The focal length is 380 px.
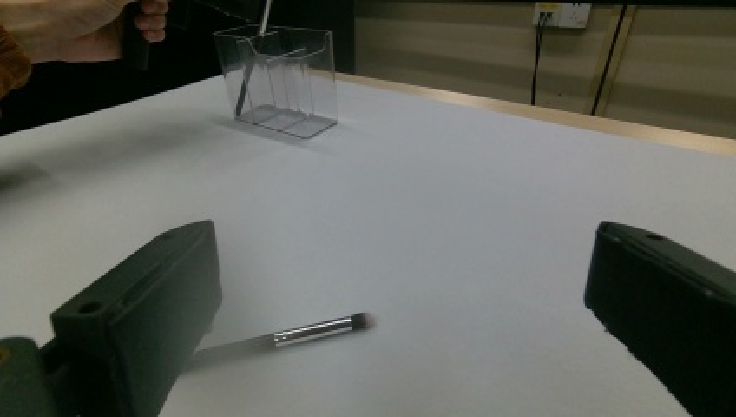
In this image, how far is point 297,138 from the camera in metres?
0.412

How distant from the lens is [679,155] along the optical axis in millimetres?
339

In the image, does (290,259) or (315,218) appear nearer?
(290,259)

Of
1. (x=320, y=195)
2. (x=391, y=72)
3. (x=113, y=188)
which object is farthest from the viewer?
(x=391, y=72)

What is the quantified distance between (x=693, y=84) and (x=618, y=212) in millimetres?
1270

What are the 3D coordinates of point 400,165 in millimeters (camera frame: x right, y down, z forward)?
(31, -40, 350)

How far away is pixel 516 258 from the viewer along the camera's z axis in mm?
242

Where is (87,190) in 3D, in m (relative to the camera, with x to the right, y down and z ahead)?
(-0.254, -0.017, 0.340)

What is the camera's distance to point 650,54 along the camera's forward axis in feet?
3.871

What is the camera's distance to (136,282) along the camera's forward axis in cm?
6.2

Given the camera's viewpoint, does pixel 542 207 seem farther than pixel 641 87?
No

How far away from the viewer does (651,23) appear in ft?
3.749

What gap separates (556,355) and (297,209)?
201 millimetres

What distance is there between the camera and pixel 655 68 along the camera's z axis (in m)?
1.188

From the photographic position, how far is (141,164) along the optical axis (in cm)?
37.9

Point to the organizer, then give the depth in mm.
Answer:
(282, 82), 385 mm

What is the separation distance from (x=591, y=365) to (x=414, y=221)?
140 mm

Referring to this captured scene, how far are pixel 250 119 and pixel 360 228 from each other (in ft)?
0.810
